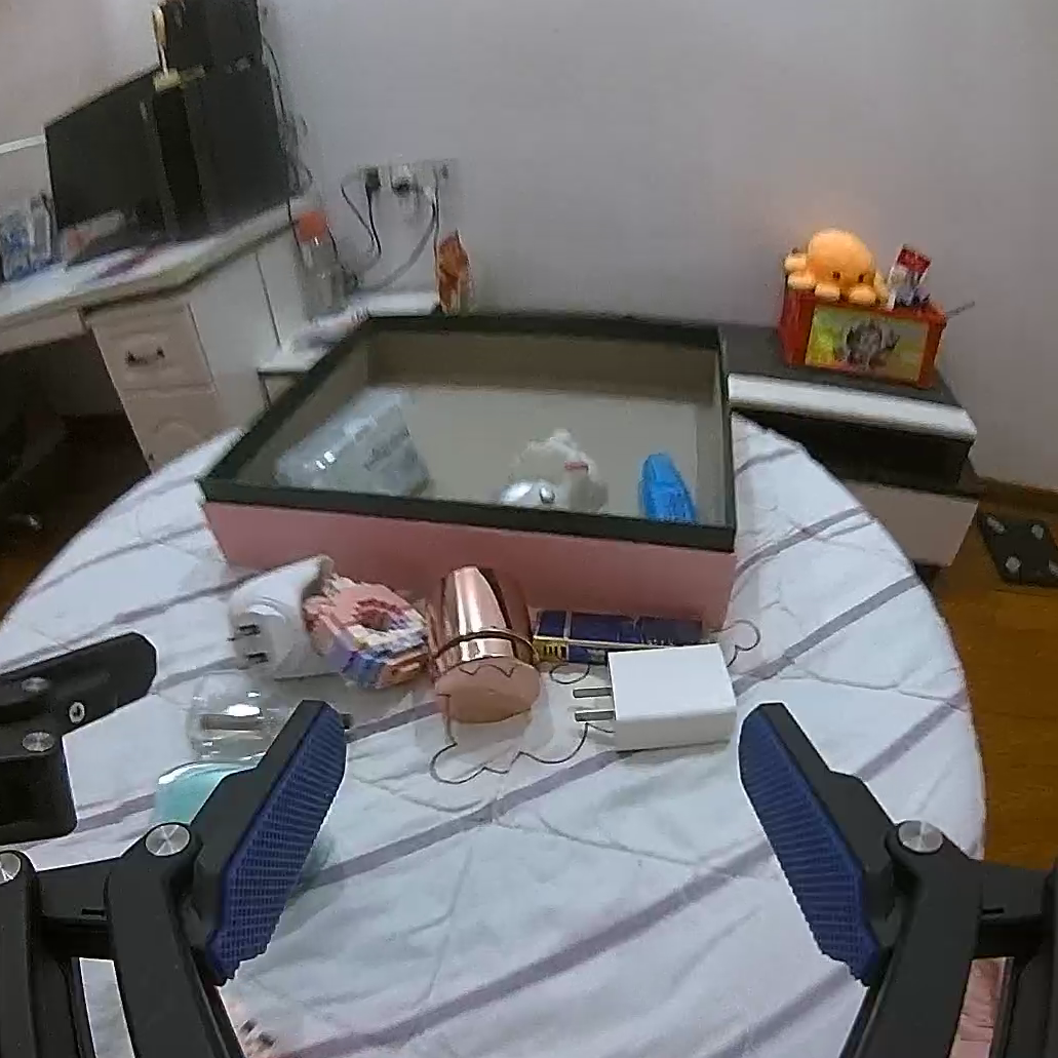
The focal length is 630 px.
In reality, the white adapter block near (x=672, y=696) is 4.8 cm wide.
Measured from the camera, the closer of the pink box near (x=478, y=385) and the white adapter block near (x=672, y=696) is the white adapter block.
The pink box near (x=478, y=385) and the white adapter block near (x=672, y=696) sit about 31.4 cm from each other.
